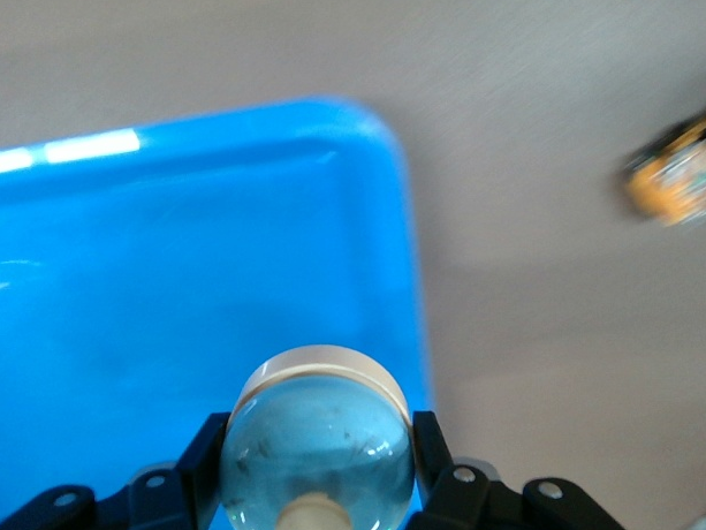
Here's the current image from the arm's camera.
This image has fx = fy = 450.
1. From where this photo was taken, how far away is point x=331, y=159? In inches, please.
7.9 inches
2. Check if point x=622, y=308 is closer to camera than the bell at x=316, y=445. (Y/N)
N
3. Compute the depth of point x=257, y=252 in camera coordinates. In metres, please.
0.225 metres
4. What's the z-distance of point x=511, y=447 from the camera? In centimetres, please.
26.2 centimetres
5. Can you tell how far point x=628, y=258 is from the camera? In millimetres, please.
226 millimetres
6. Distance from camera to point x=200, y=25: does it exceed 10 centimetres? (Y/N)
Y
